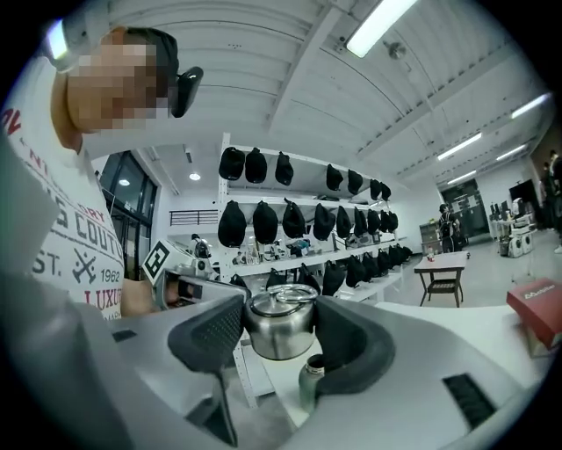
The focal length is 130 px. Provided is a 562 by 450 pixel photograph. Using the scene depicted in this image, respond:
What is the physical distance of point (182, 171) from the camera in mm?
4310

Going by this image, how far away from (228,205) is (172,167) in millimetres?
5515

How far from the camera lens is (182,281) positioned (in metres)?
0.154

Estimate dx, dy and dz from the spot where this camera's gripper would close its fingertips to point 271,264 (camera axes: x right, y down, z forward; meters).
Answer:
(-0.046, 0.140, 0.643)

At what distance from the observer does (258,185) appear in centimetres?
135.4

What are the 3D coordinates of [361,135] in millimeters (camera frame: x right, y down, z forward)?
(1469, -1734, 1903)

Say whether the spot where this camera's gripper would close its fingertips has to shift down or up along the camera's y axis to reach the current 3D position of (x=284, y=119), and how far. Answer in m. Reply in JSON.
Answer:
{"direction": "up", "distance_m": 1.666}

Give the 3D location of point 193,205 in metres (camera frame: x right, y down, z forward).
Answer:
(-4.178, -1.219, 5.636)

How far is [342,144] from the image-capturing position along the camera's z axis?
213.8 centimetres

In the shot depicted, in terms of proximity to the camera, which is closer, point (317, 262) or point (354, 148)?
point (317, 262)

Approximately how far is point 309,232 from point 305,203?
0.785 m

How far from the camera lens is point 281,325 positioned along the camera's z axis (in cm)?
7.9

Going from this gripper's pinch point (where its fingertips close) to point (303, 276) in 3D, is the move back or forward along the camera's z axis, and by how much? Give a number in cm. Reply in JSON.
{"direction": "forward", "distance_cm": 64.9}

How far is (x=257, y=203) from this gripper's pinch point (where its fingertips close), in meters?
0.742

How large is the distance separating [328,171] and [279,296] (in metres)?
1.187

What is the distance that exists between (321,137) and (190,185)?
19.185ft

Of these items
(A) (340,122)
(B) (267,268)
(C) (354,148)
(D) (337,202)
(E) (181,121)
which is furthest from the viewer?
(C) (354,148)

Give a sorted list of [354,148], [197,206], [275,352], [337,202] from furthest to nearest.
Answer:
[197,206] → [354,148] → [337,202] → [275,352]

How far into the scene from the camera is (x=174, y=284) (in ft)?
0.494

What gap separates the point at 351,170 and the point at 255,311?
147.8cm

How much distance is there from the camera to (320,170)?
1204mm

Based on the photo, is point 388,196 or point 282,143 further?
point 282,143

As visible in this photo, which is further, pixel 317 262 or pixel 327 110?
pixel 327 110

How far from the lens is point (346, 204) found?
3.613 feet

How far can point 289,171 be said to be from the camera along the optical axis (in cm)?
89.5

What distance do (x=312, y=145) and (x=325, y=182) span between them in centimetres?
120.3

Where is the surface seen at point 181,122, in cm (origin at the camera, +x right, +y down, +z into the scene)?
(-138.3, -150.2, 127.6)
